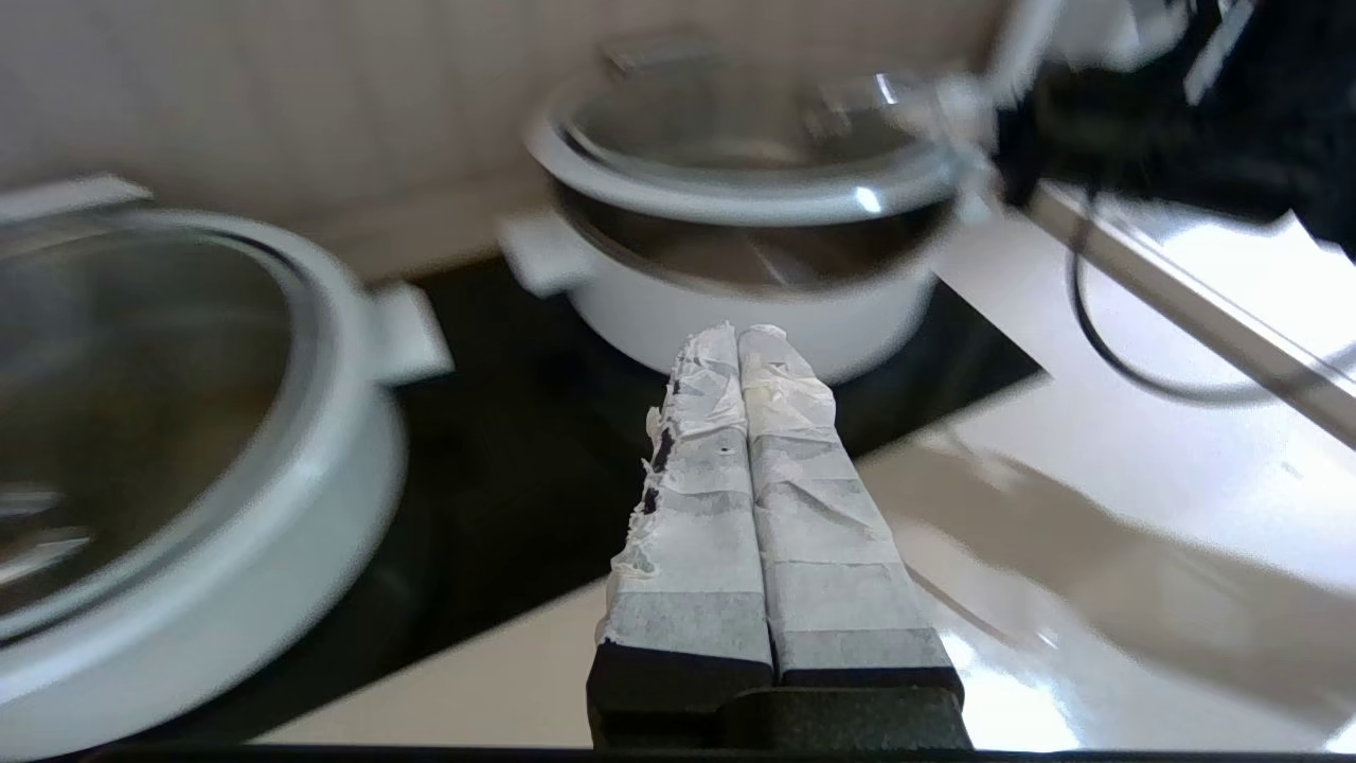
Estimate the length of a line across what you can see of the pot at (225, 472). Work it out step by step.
Physical span: about 30.8 cm
Endpoints: (225, 216), (225, 689)
Apparent span = 689 - 216 = 473 px
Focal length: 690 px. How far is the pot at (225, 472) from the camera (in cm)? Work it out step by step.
Distance from the camera = focal length * physical span / apparent span = 690 * 30.8 / 473 = 44.9 cm
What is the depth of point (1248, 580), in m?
0.44
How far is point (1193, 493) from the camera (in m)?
0.48
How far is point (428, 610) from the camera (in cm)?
42.5
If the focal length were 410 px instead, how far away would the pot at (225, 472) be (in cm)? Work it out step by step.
Distance from the camera = focal length * physical span / apparent span = 410 * 30.8 / 473 = 26.7 cm
